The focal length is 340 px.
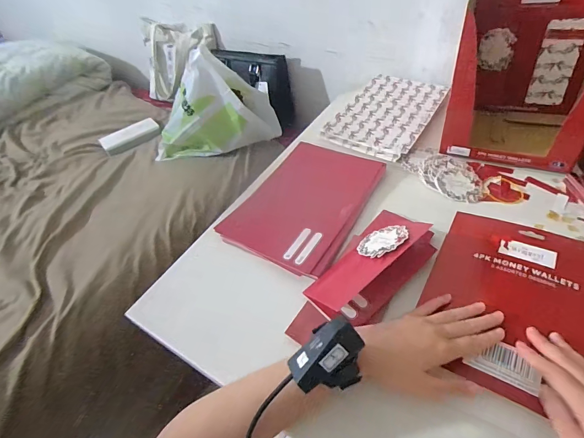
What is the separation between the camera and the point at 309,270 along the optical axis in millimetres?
470

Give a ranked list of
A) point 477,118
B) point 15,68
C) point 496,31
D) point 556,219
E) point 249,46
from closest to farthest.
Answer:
1. point 556,219
2. point 496,31
3. point 477,118
4. point 249,46
5. point 15,68

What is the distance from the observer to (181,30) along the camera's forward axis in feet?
3.839

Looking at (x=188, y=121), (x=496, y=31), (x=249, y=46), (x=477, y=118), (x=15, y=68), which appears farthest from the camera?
(x=15, y=68)

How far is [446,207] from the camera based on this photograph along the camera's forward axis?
521mm

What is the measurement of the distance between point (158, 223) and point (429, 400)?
618 mm

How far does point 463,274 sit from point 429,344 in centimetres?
12.7

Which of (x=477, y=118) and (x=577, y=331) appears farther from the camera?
(x=477, y=118)

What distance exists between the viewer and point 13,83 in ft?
3.894

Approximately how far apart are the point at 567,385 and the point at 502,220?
250 mm

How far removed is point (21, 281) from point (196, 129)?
472mm

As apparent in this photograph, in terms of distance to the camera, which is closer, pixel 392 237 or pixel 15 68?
pixel 392 237

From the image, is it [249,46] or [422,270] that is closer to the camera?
[422,270]

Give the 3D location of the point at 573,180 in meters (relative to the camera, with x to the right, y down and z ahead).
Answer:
(0.448, -0.062, 0.525)

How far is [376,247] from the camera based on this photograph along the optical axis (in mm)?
442

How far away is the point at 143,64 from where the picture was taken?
4.185ft

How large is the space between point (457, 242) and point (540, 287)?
0.348 ft

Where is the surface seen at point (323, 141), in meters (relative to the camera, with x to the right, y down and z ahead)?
(0.062, -0.153, 0.660)

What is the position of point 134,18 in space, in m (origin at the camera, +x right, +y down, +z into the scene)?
(-0.542, -0.692, 1.167)

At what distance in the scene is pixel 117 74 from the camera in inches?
53.62

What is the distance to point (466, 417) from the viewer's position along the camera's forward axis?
325mm

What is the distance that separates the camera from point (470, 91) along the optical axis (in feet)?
1.689

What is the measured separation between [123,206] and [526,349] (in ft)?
2.688
